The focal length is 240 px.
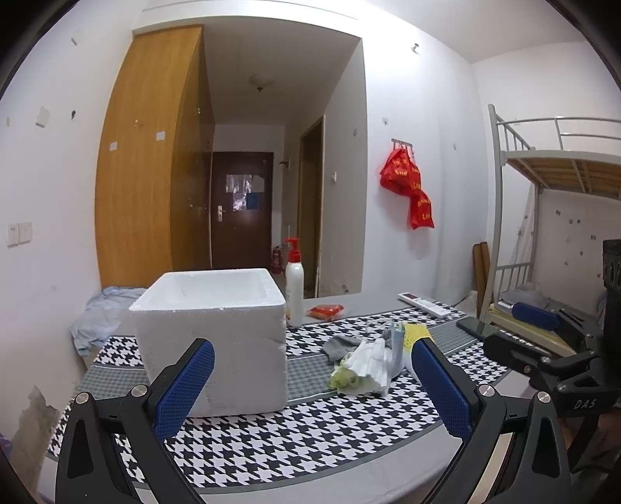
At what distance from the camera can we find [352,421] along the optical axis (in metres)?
0.268

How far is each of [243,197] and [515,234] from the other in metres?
3.860

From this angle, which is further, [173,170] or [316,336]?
[173,170]

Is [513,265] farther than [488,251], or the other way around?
[488,251]

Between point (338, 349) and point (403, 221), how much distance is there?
1499 millimetres

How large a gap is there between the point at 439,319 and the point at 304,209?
8.567ft

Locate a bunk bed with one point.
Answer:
(569, 171)

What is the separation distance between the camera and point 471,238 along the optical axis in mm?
2007

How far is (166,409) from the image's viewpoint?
63mm

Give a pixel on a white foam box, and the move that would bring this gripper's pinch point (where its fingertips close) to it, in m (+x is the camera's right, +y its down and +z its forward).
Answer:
[217,333], offset (-0.100, 0.033, 0.101)

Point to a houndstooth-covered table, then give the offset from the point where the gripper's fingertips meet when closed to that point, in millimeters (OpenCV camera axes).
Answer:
(271,434), offset (-51, 171, 113)

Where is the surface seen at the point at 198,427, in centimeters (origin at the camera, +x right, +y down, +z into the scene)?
(-14.8, 20.5, 23.4)

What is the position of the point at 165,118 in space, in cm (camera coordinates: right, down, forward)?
(-93.9, -97.0, 108.2)

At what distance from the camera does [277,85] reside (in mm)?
2191

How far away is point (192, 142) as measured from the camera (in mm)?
1724

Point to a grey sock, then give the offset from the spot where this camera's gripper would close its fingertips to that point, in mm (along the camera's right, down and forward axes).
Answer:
(341, 345), offset (57, 113, 317)

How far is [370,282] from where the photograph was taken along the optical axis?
1.693 m

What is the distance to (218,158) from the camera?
3458 millimetres

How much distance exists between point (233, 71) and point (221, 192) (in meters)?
2.135

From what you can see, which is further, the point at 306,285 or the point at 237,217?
the point at 237,217

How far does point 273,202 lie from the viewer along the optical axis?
12.926 ft
